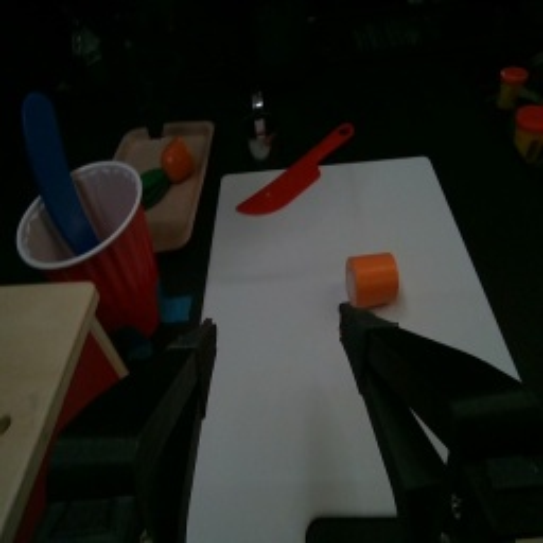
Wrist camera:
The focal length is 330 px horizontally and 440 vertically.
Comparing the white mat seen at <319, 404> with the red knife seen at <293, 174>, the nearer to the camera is the white mat.
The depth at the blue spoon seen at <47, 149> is 0.266 meters.
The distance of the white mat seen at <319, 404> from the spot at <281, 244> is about 0.145 meters.
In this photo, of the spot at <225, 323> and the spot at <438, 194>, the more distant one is the spot at <438, 194>.
